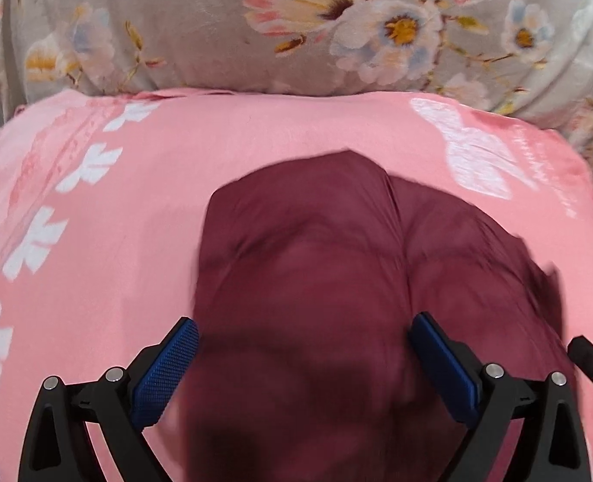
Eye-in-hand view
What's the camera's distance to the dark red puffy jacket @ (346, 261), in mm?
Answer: Around 128 mm.
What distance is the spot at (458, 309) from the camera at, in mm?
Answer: Around 121 mm.
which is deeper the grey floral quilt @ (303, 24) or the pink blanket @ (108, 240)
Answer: The grey floral quilt.
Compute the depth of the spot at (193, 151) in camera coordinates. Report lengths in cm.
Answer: Around 32.3 cm.
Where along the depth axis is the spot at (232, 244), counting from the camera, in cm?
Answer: Around 15.2 cm.
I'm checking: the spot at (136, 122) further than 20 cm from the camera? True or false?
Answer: True.
